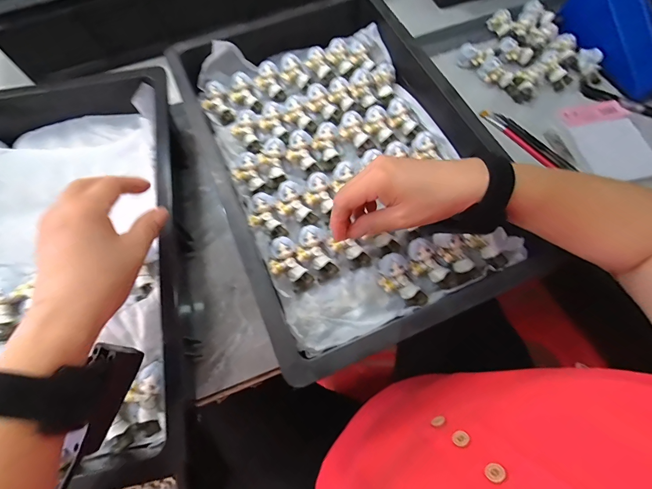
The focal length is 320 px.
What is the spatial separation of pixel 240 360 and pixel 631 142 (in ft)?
1.90

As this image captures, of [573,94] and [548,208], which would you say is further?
[573,94]

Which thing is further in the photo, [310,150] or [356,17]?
[356,17]

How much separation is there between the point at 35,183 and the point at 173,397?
34.2 centimetres

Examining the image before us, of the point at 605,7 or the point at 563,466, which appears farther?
the point at 605,7

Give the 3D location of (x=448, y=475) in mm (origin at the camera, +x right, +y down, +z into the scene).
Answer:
(79, 151, 219)

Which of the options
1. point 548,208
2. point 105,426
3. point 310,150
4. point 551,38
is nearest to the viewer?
point 105,426

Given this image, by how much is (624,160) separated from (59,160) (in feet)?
2.46

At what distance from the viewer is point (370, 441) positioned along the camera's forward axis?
1.044ft

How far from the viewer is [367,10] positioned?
1.500 feet

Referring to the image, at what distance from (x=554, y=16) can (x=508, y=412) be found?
0.59m

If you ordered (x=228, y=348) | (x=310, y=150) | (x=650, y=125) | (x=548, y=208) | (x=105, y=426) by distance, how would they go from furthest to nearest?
(x=650, y=125)
(x=310, y=150)
(x=228, y=348)
(x=548, y=208)
(x=105, y=426)

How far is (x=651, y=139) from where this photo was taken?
453 millimetres

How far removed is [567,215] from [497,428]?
0.19 metres

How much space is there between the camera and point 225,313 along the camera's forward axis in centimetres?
37.5

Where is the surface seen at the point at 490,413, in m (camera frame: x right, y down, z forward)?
(0.121, 0.125, 0.248)

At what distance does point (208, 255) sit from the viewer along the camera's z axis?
40.3 centimetres

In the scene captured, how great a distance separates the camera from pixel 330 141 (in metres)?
0.42

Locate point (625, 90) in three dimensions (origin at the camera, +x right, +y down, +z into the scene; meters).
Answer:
(0.426, -0.221, 0.475)

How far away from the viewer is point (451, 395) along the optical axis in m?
0.30

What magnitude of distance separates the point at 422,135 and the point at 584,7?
0.35m

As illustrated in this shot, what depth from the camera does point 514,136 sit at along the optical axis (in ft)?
1.56

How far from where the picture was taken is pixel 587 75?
0.48 meters
